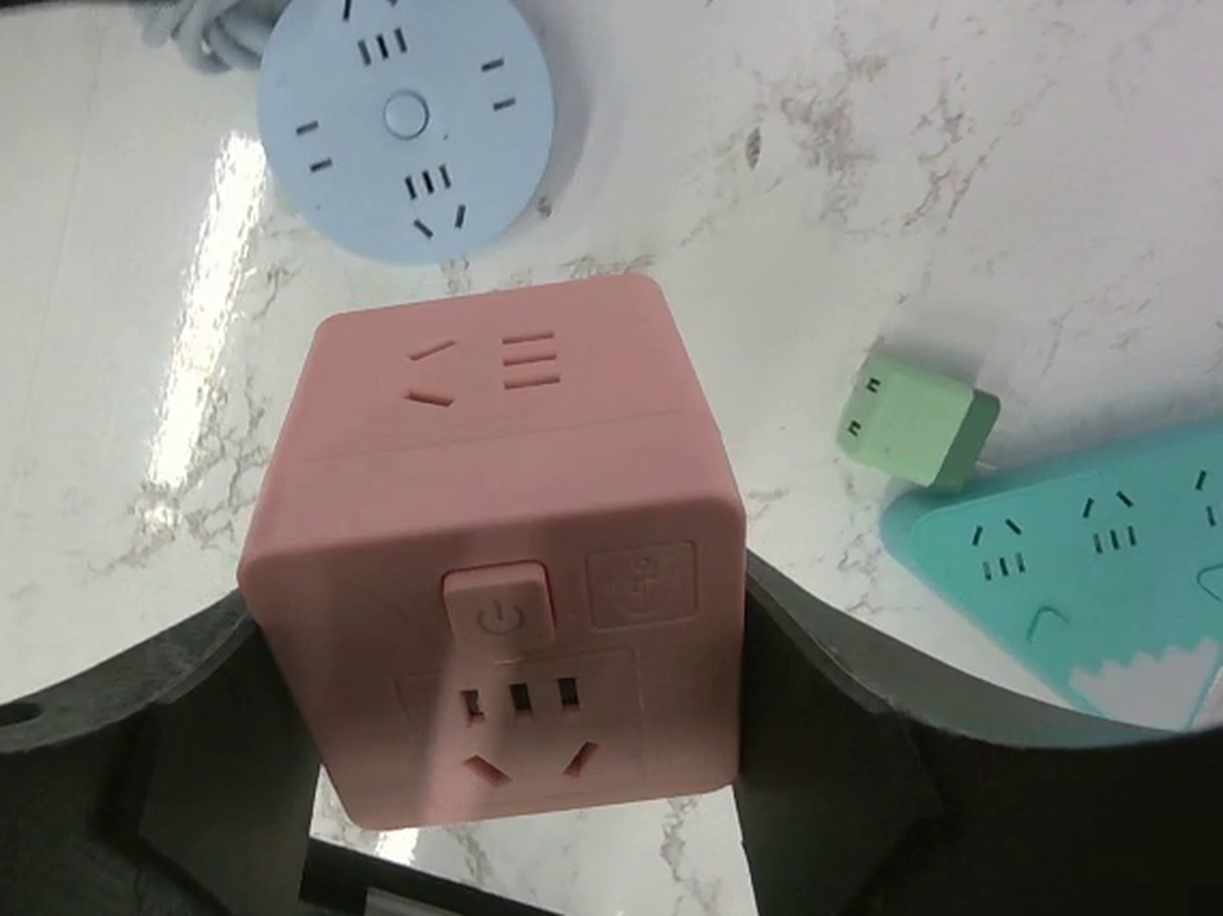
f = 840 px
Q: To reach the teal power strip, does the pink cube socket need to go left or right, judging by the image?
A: Right
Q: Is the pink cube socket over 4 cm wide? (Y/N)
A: Y
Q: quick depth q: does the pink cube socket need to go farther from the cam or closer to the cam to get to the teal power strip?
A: Farther
